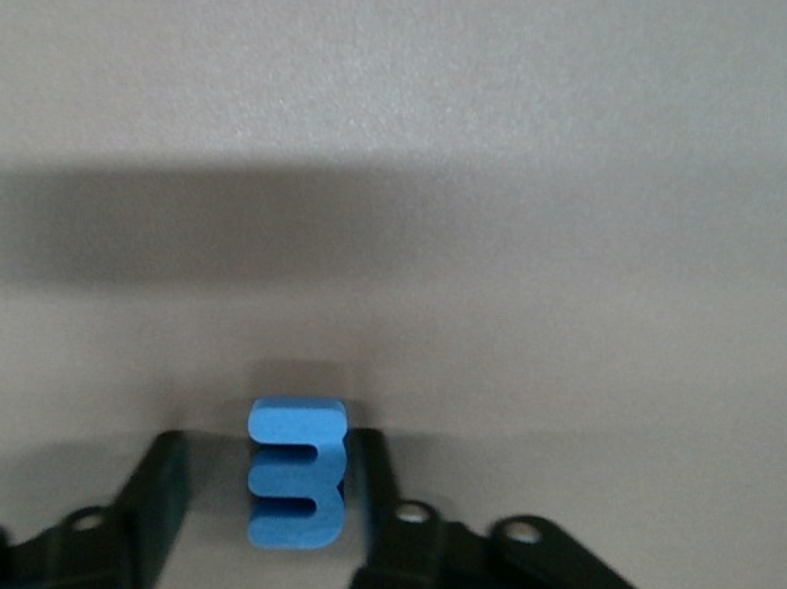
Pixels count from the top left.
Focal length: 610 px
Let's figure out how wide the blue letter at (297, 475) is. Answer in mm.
My estimate is 22 mm.
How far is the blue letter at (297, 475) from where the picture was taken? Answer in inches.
The camera is 5.6 in from the blue letter at (297, 475).
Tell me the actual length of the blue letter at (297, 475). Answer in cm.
3.7 cm or so.
